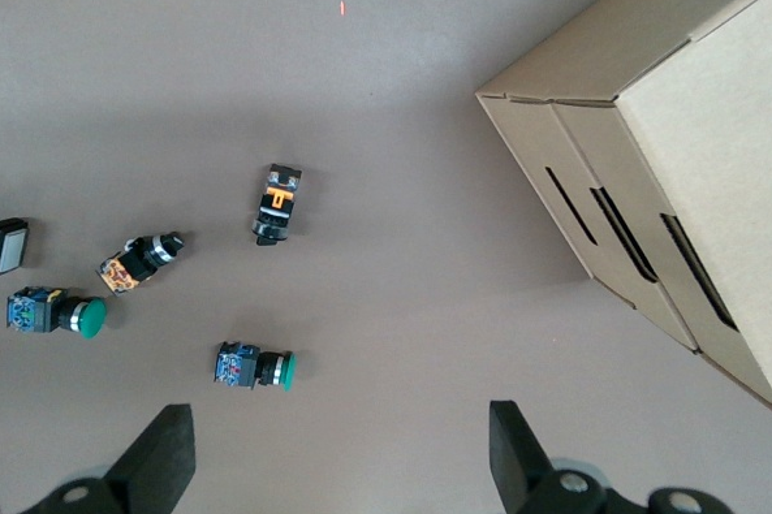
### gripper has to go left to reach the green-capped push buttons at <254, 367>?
yes

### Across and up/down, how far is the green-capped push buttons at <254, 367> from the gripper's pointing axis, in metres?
0.108 meters to the left and 0.121 meters down

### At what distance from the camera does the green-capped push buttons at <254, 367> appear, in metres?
about 0.508 meters

